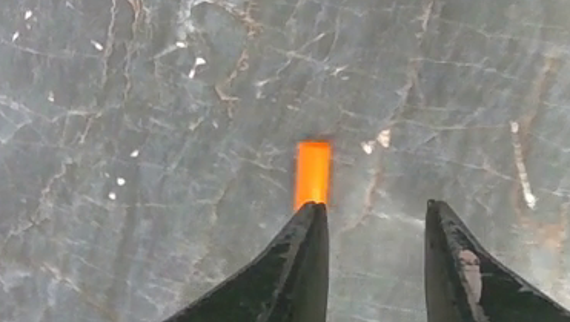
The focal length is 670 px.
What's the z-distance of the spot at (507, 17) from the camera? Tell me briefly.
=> It's about 233mm away.
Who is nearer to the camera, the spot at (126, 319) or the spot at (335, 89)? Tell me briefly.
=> The spot at (335, 89), I think.
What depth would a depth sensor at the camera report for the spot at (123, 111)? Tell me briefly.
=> The camera is 280mm from the spot at (123, 111).
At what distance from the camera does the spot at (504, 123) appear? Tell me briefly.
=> 239mm or so.
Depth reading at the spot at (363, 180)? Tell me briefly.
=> 257mm or so.
